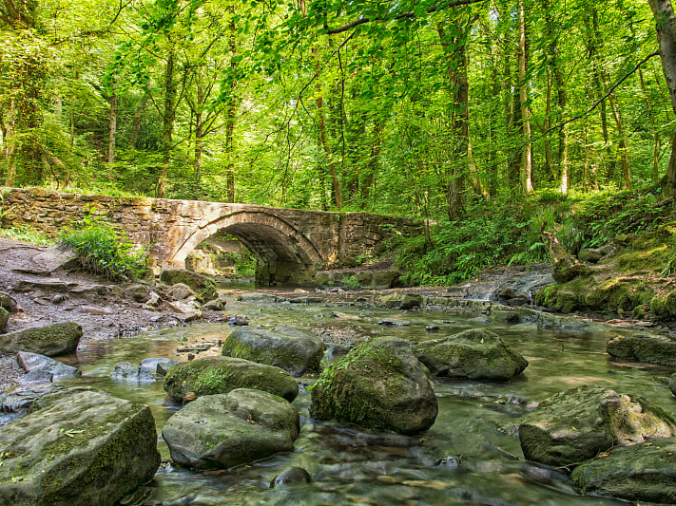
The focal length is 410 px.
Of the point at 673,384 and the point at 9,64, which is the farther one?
the point at 9,64

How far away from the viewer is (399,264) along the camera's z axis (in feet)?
45.1

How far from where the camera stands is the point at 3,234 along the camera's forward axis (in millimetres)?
8335

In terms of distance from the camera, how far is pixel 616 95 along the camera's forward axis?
11.1 m

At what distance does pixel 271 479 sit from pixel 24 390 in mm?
2007

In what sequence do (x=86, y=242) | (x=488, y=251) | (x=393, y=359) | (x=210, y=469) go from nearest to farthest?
1. (x=210, y=469)
2. (x=393, y=359)
3. (x=86, y=242)
4. (x=488, y=251)

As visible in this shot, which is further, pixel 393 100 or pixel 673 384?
pixel 393 100

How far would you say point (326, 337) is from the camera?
545 centimetres

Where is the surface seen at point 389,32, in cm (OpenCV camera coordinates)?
(45, -193, 359)

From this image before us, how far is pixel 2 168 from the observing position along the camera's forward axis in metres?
14.2

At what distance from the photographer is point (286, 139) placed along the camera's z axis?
3.71 meters

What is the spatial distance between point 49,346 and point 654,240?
8779 millimetres

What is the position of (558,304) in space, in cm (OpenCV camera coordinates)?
(384, 89, 714)

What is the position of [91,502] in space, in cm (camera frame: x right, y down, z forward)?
(-95, 96, 157)

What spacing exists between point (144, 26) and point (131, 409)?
9.33 feet

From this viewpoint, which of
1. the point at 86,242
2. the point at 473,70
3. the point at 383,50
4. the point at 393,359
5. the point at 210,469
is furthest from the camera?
the point at 473,70

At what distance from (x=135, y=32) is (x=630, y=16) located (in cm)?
1479

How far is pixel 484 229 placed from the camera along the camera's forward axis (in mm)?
11302

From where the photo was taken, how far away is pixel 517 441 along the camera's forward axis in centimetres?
235

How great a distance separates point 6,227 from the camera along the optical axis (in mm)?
10005

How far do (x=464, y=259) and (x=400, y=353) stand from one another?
28.2 ft

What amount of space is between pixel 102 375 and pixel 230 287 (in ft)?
44.6
